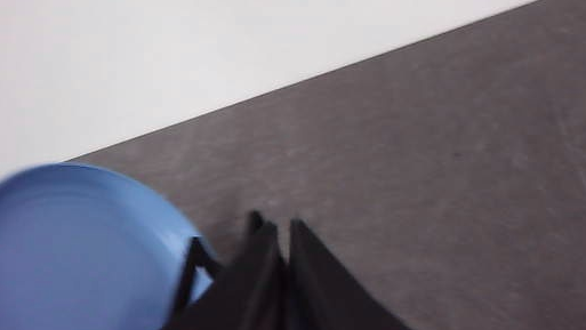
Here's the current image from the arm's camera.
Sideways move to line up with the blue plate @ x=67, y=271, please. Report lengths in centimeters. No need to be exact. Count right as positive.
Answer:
-15
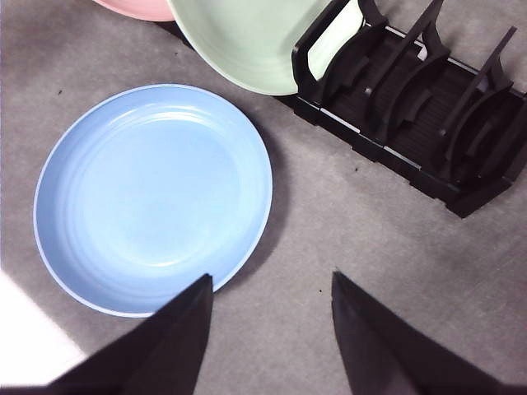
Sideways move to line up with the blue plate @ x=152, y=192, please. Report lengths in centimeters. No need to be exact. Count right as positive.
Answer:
-10
